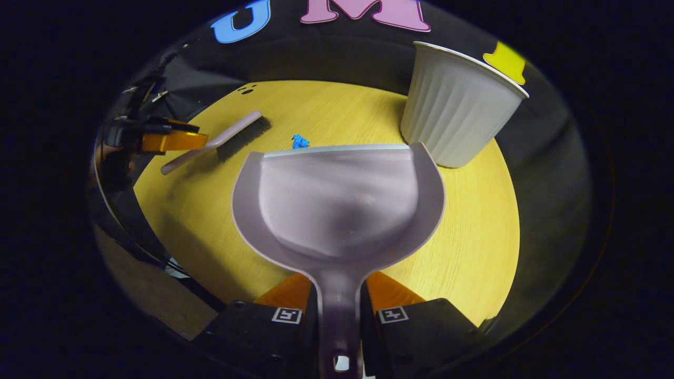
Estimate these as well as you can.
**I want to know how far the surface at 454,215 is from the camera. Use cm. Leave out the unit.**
23.2

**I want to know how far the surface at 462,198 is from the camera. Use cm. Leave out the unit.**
24.6

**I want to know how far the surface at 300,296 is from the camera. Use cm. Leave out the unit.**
9.0

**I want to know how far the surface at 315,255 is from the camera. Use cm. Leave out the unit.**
15.7

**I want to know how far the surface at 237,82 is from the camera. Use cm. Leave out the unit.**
52.6

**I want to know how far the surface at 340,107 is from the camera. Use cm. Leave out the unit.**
38.4

